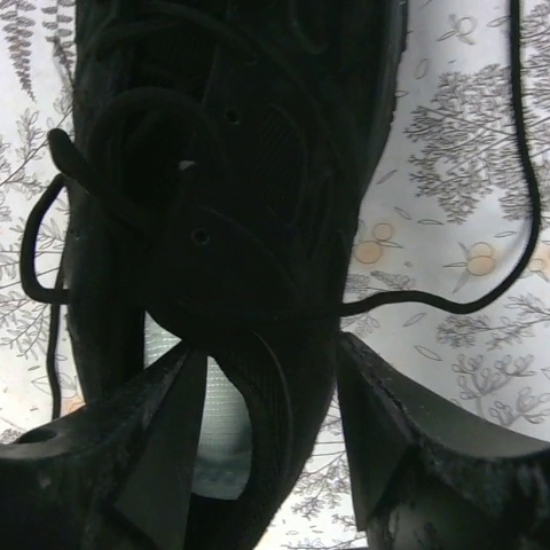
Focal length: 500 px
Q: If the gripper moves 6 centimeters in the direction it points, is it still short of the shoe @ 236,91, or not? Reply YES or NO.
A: NO.
